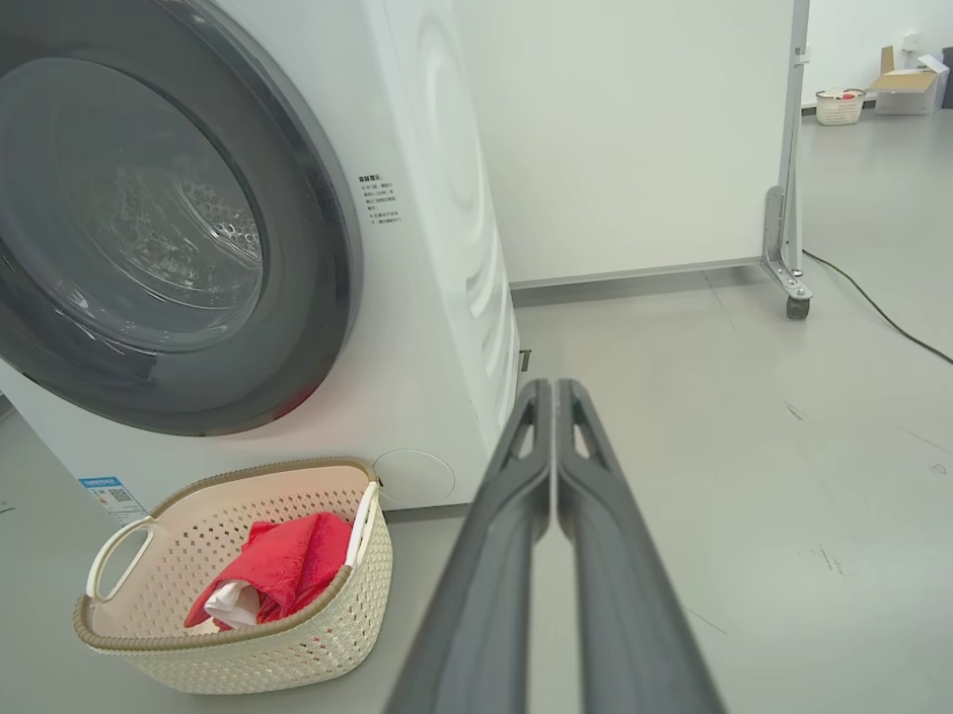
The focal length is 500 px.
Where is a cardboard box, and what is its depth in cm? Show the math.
Position in the image: (905, 87)
Opposite edges: (878, 78), (944, 93)
Size in pixels = √((944 - 878)² + (93 - 78)²) = 68 px
Actual size ≈ 34.9 cm
Depth = focal length × actual size / size in pixels = 500 × 34.9 / 68 = 256.6 cm
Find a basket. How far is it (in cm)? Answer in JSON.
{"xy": [293, 651], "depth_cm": 47.1}
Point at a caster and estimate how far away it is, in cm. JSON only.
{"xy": [798, 305], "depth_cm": 95.6}
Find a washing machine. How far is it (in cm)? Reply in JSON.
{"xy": [190, 211], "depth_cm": 47.3}
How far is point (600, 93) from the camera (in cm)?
94.2
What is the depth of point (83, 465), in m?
0.652
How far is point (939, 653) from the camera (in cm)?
44.2
